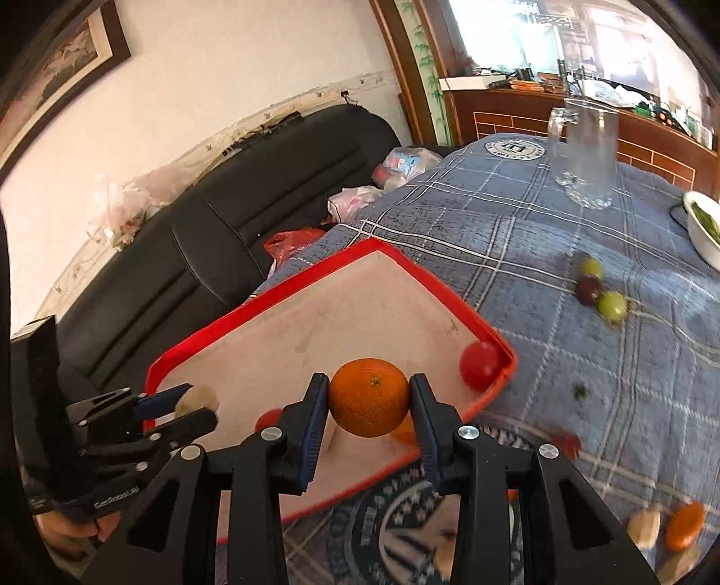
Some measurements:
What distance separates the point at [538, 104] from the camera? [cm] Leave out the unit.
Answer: 65.5
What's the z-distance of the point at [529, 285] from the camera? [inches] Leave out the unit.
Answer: 8.9
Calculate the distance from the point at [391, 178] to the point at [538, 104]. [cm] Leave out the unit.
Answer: 66.6
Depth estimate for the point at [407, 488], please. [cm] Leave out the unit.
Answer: 14.8
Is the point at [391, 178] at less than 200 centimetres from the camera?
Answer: yes
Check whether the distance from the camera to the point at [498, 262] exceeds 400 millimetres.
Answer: no
